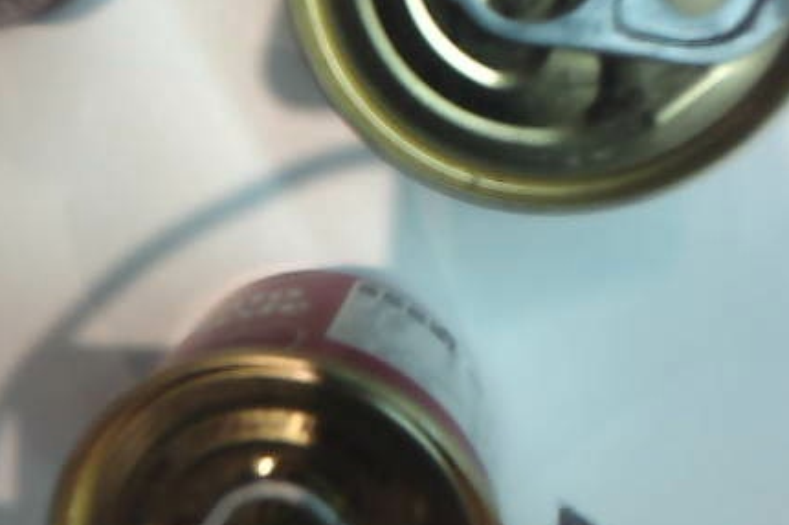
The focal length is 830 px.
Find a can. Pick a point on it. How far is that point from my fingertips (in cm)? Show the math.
Where the fingertips would meet: pixel (244, 522), depth ≈ 9.6 cm
Can: pixel (288, 485), depth ≈ 9.6 cm
Ahead = object depth − fingertip depth = 9.6 − 9.6 = 0.0 cm
Right of the fingertips ≈ 0.5 cm
Down from the fingertips ≈ -0.4 cm
Distance = √(ahead² + right² + down²) = √(0.0² + 0.5² + (-0.4)²) = 0.6 cm
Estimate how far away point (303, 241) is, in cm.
12.9
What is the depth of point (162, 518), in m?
0.099
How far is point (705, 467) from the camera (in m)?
0.123
